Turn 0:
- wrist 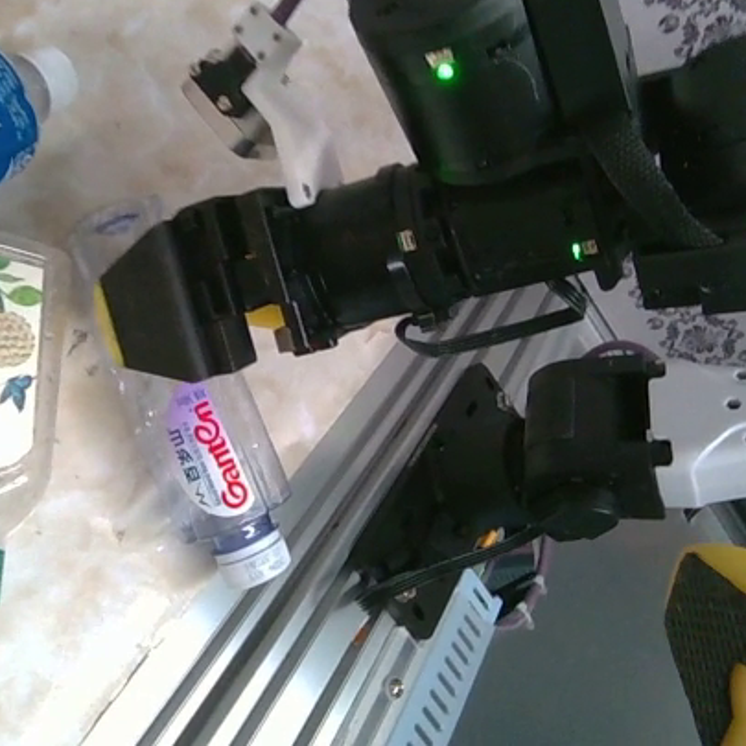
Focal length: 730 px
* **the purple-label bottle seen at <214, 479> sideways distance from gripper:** 0.04 m left.
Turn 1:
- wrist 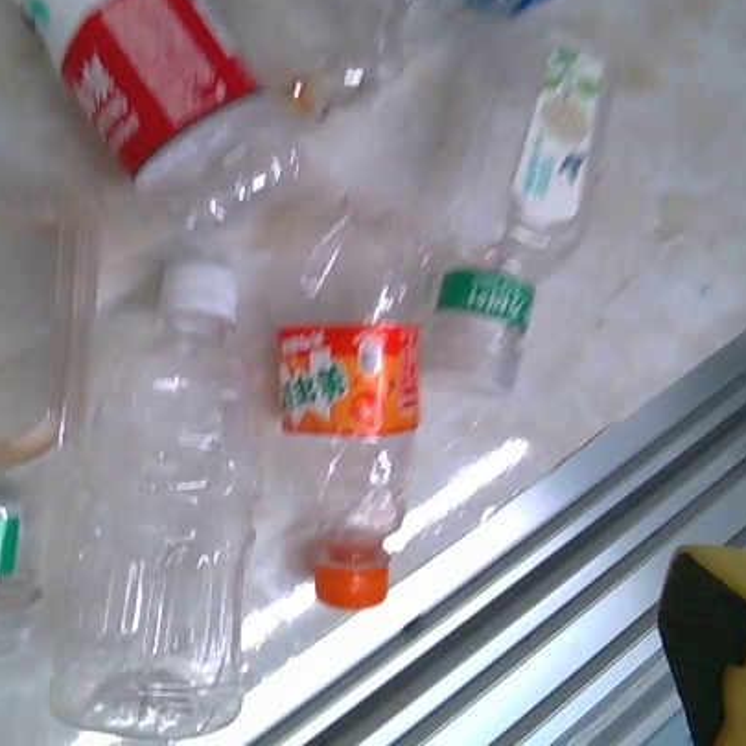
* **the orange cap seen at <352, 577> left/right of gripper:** Right.
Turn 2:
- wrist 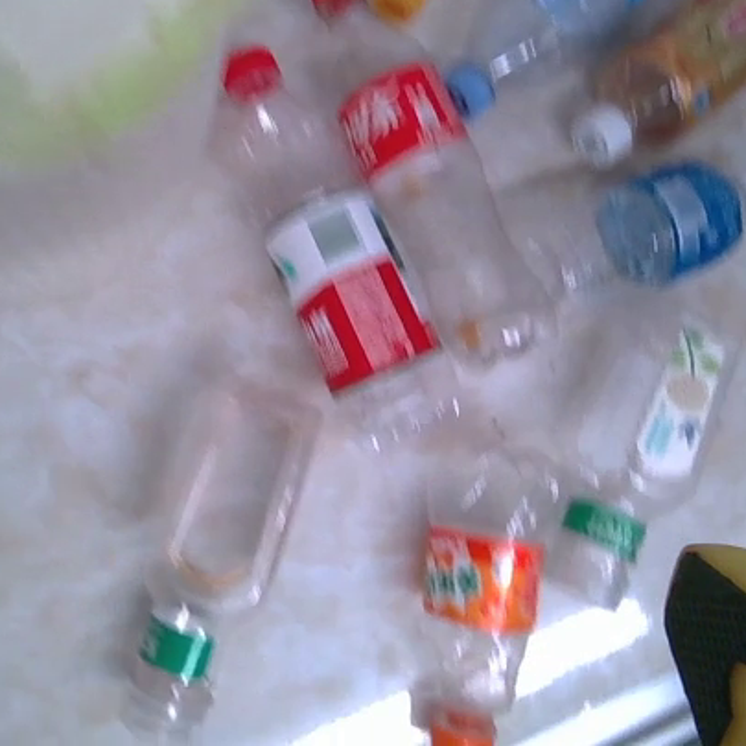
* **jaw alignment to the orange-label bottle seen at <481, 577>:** 0.08 m right, 0.19 m down.
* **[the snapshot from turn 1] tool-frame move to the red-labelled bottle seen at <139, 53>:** 0.06 m left, 0.04 m up, 0.19 m forward.
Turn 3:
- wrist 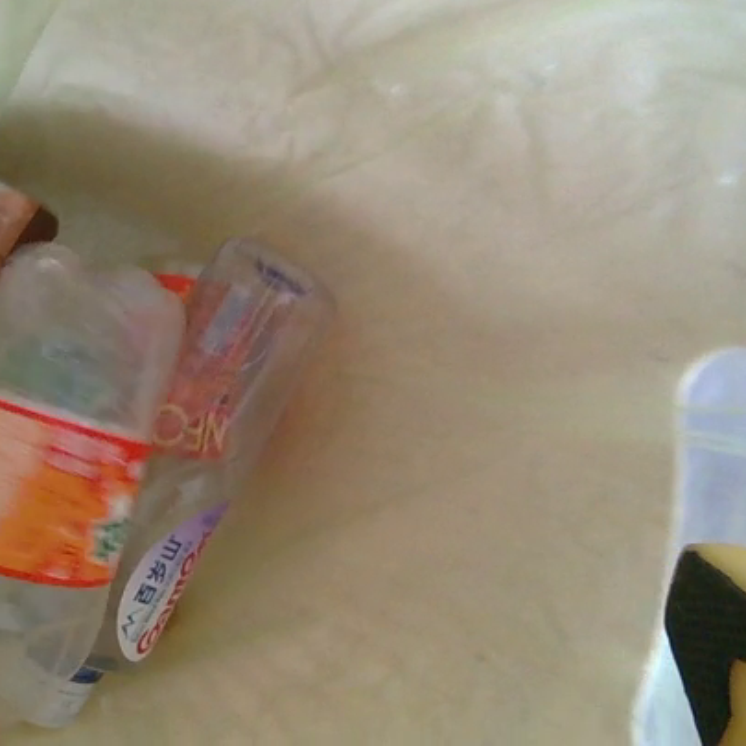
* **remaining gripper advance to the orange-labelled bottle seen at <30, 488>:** 0.09 m.
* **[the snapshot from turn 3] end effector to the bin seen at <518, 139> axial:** 0.11 m.
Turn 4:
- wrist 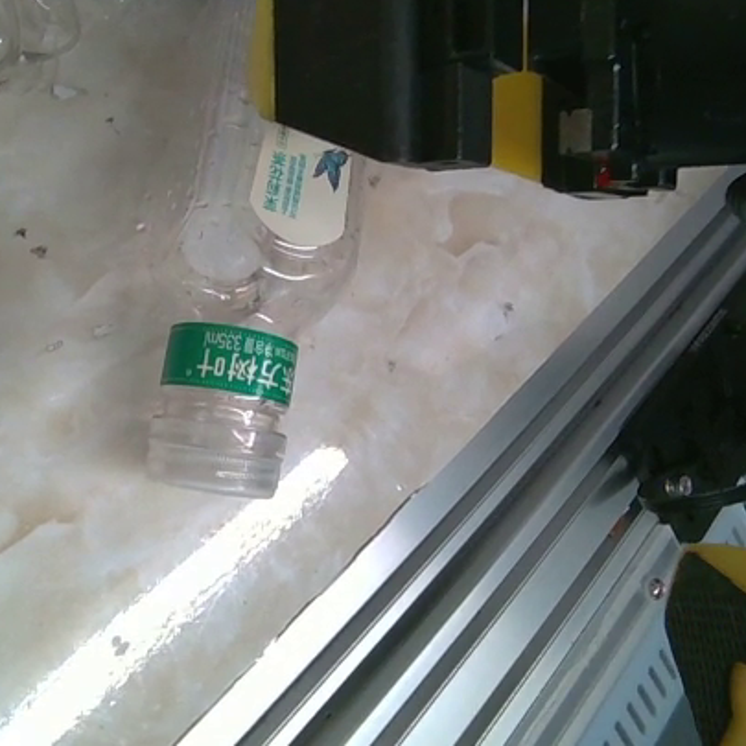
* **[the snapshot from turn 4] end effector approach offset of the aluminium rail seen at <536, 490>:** 0.19 m.
